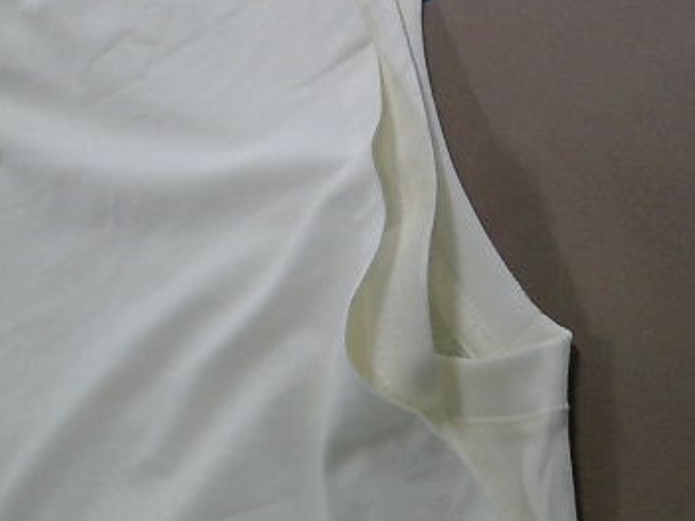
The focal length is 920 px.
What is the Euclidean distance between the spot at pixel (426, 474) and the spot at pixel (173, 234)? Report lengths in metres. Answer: Roughly 0.149m in a straight line.
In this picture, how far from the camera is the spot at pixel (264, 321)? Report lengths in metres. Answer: Looks like 0.346m.
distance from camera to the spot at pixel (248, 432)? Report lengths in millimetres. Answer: It's about 345mm away.
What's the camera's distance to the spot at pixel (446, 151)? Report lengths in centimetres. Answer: The depth is 33.0cm.
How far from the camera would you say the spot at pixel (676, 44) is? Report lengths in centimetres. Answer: It's roughly 28.8cm from the lens.
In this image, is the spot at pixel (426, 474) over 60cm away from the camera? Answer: no
